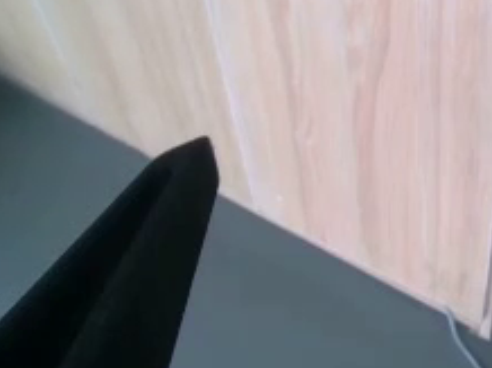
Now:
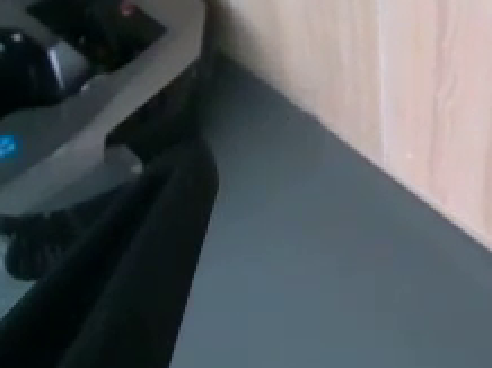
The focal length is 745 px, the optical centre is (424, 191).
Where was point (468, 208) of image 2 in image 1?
[350, 243]
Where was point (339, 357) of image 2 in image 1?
out of view
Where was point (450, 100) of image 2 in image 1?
[310, 138]
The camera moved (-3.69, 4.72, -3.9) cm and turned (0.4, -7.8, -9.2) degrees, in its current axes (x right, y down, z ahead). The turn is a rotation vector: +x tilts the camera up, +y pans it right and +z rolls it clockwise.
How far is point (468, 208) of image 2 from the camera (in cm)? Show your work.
Same point in image 1: (350, 243)
Lens distortion: small
With the camera's turn undone = (350, 243) rotated by (-0.4, 7.8, 9.2) degrees = (443, 244)
Shift in y = 244 − 208 = 36 px
Pixels from centre = 244 − 191 = 53 px
Depth = (focal length × move down − pixels from centre × move ahead) ÷ shift = (745 × 4.72 − 53 × (-3.9)) ÷ 36 = (3516.4 − (-206.7)) ÷ 36 = 3723.1 ÷ 36 = 103.4 cm
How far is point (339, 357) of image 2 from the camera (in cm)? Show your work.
Same point in image 1: out of view, so can't triangulate
Depth by eye ≈ 101.5 cm
